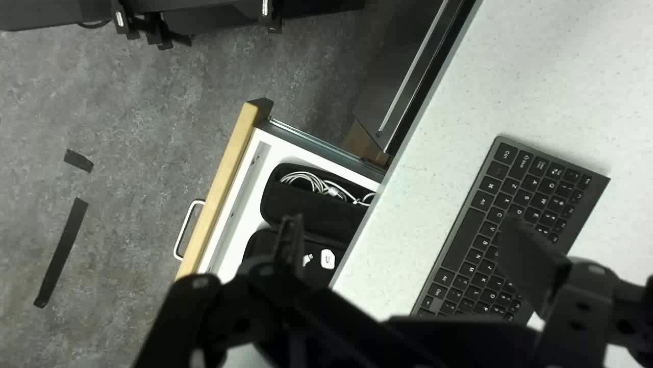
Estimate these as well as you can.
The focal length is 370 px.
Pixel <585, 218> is 0.6 in above the work surface.
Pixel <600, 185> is 0.6 in above the work surface.
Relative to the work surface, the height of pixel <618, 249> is 0.0 in.
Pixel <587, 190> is 0.6 in above the work surface.
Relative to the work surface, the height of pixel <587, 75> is 0.0 in.
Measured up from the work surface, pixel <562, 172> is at 0.6 in.
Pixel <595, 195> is 0.6 in above the work surface.
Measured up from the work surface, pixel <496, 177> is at 0.6 in.
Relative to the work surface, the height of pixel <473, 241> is 0.6 in.
